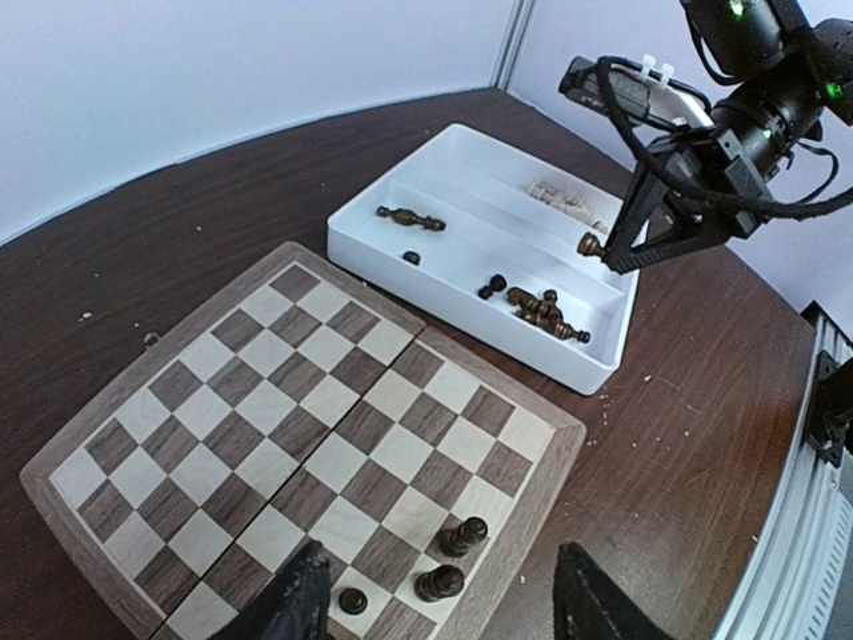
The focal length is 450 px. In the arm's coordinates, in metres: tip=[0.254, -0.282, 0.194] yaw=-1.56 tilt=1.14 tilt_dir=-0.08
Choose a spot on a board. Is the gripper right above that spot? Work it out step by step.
Board: at (300, 412)
Where the gripper would land: (387, 614)
Gap right in the picture ≈ -0.063 m
Gap up in the picture ≈ 0.119 m
Picture right, in the arm's axes = (cos(yaw), sin(yaw)) = (cos(-1.56), sin(-1.56)) = (0.011, -1.000)
Picture up, in the arm's axes = (-sin(yaw), cos(yaw)) = (1.000, 0.011)
Move = gap right * picture right + gap up * picture up = -0.063 * (0.011, -1.000) + 0.119 * (1.000, 0.011) = (0.118, 0.064) m
Target = tip + move = (0.254, -0.282) + (0.118, 0.064) = (0.372, -0.218) m
Distance to move = sqrt(0.118^2 + 0.064^2) = 0.134 m
Lined up (within 0.02 m)? 0.134 >= 0.02, so no
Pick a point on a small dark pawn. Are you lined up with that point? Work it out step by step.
Small dark pawn: at (443, 583)
Where the gripper would land: (387, 614)
Gap right in the picture ≈ 0.022 m
Gap up in the picture ≈ 0.013 m
Picture right, in the arm's axes = (cos(yaw), sin(yaw)) = (cos(-1.56), sin(-1.56)) = (0.011, -1.000)
Picture up, in the arm's axes = (-sin(yaw), cos(yaw)) = (1.000, 0.011)
Move = gap right * picture right + gap up * picture up = 0.022 * (0.011, -1.000) + 0.013 * (1.000, 0.011) = (0.013, -0.022) m
Target = tip + move = (0.254, -0.282) + (0.013, -0.022) = (0.267, -0.304) m
Distance to move = sqrt(0.013^2 + (-0.022)^2) = 0.026 m
Lined up (within 0.02 m)? 0.026 >= 0.02, so no
